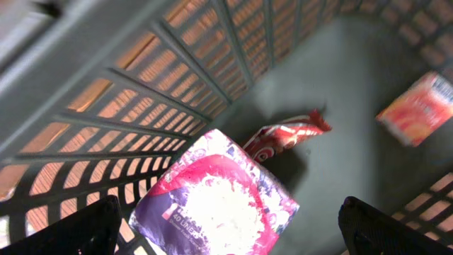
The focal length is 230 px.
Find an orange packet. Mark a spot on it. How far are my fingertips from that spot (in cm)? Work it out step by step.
Where the fingertips would meet: pixel (226, 209), depth ≈ 9.5 cm
Orange packet: pixel (419, 112), depth ≈ 25.9 cm
Ahead = object depth - fingertip depth = 25.9 - 9.5 = 16.4 cm
Right of the fingertips ≈ 21.8 cm
Down from the fingertips ≈ -5.2 cm
Distance = √(ahead² + right² + down²) = √(16.4² + 21.8² + (-5.2)²) = 27.8 cm
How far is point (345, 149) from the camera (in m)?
0.296
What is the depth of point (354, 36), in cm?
30.0
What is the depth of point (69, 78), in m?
0.100
